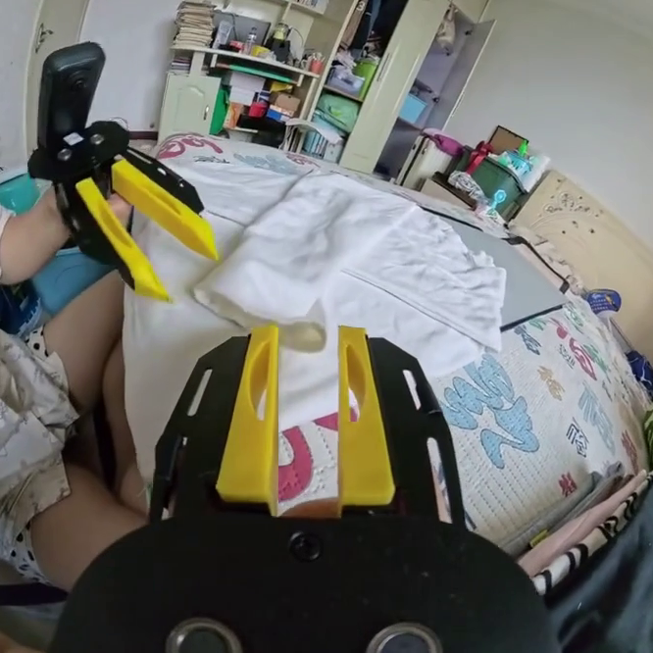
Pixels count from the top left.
Relative to the camera, pixel (383, 130) sits at a depth of 10.3ft.
In this image, the depth of pixel (426, 102) is roughly 10.0ft.
Comparing how far pixel (277, 117) and pixel (452, 360) are from the camera, the nearer is pixel (452, 360).
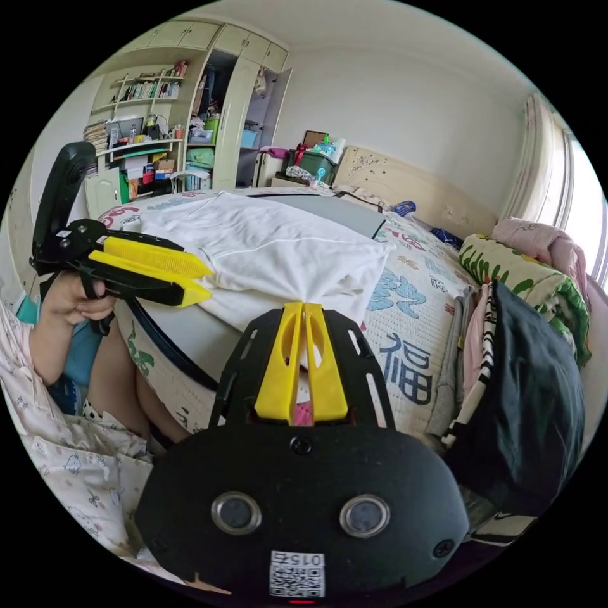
Relative to the camera, pixel (323, 161) sits at a depth of 7.3ft.
In this image, the depth of pixel (415, 420) is roughly 0.6ft.
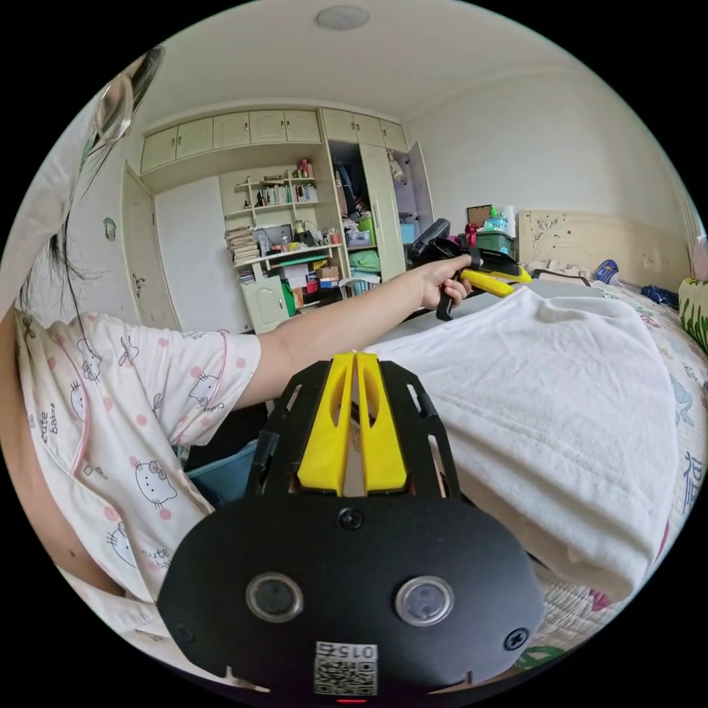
Relative to the camera, pixel (337, 282) sits at a depth of 10.2ft.
In this image, the depth of pixel (319, 197) is roughly 9.6ft.
